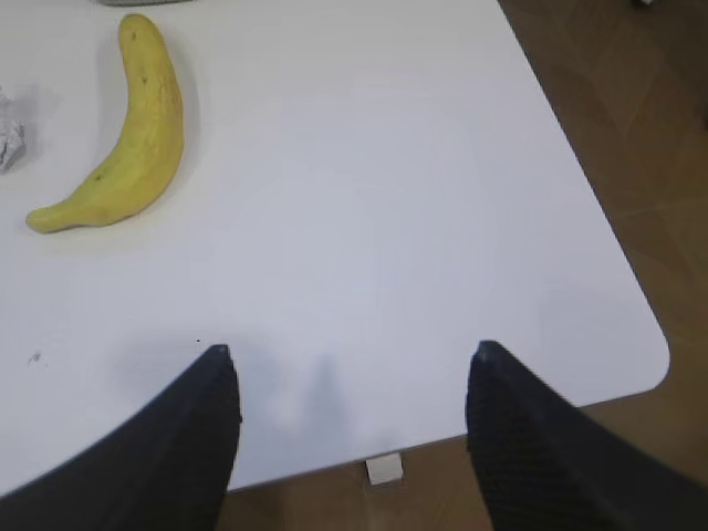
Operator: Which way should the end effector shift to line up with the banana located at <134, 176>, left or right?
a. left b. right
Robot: a
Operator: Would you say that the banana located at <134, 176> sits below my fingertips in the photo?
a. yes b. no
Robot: b
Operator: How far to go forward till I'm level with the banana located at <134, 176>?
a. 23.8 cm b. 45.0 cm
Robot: a
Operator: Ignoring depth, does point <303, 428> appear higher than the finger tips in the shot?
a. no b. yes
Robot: a
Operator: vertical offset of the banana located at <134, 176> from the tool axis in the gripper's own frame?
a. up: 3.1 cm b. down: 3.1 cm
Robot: b
